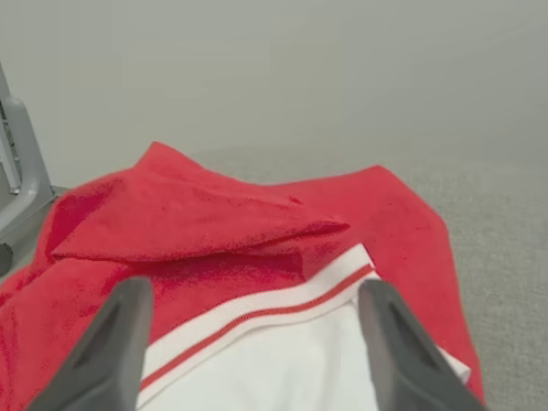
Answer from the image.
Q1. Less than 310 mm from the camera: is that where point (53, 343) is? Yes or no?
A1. yes

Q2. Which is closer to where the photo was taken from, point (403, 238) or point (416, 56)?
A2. point (403, 238)

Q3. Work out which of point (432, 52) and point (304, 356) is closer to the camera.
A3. point (304, 356)

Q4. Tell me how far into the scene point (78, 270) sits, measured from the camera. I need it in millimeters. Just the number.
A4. 221

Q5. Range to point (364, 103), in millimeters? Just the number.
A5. 709

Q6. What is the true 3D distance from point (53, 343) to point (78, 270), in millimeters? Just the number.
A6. 32

